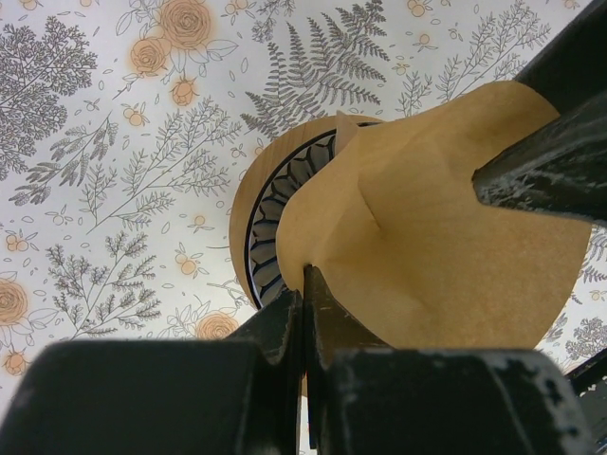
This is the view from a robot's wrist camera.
Comparing point (89,67) with point (512,409), the object at greater depth is point (89,67).
Between point (219,154) and the coffee filter at (446,237), the nearer to the camera turns out to be the coffee filter at (446,237).
The vector from the coffee filter at (446,237) to point (512,409) has a length of 4.9 inches.
The tabletop at (85,218) and point (511,22) are 16.0 inches apart.
